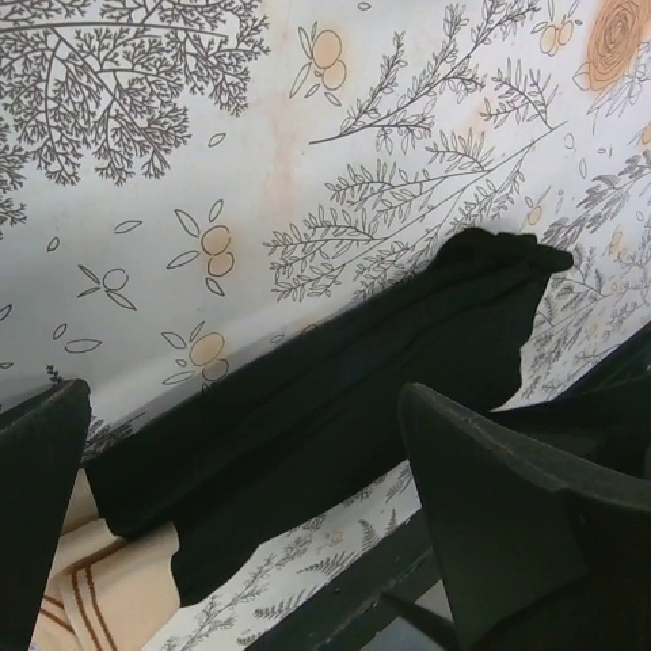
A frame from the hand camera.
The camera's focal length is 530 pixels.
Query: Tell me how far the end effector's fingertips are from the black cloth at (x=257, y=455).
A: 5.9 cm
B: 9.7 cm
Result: A
